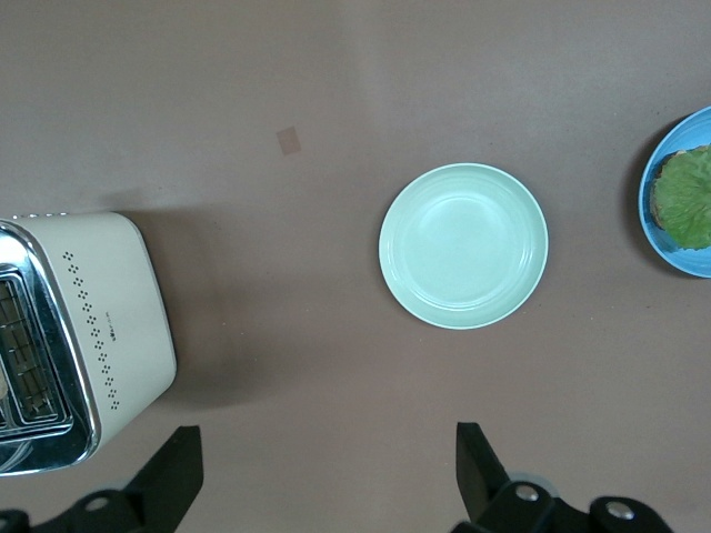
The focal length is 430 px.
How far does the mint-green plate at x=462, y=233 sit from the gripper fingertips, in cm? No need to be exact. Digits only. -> 40
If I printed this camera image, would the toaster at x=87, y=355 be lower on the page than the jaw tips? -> no
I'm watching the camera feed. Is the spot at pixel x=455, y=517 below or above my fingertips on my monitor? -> below
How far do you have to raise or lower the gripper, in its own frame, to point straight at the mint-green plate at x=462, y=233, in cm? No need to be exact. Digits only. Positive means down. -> -8
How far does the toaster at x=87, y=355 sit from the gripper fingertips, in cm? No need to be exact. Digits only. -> 35
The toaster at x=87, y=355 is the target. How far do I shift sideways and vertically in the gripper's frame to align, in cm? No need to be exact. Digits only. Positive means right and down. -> (-25, 4)
